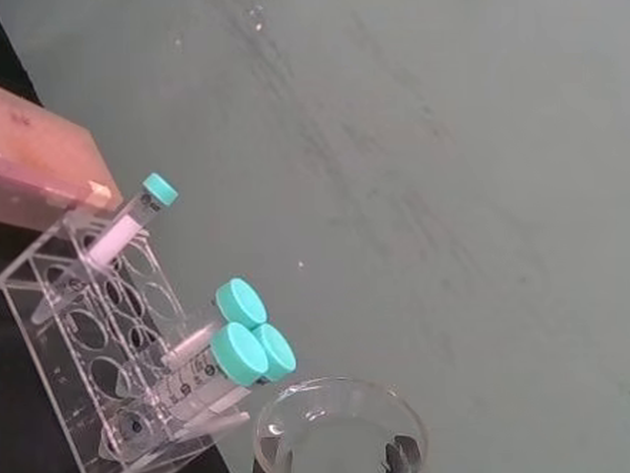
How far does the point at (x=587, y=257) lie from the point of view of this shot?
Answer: roughly 609 mm
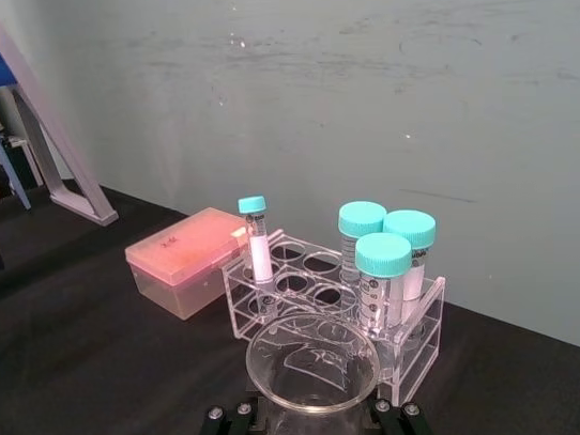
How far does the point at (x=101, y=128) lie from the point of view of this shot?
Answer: roughly 1214 mm
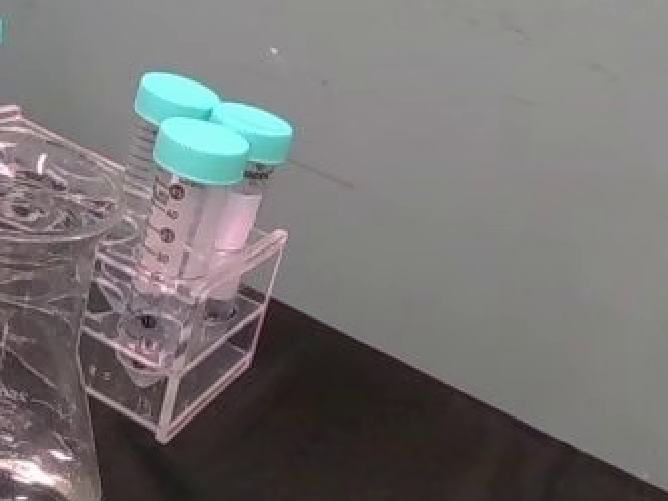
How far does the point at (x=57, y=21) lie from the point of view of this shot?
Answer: roughly 779 mm
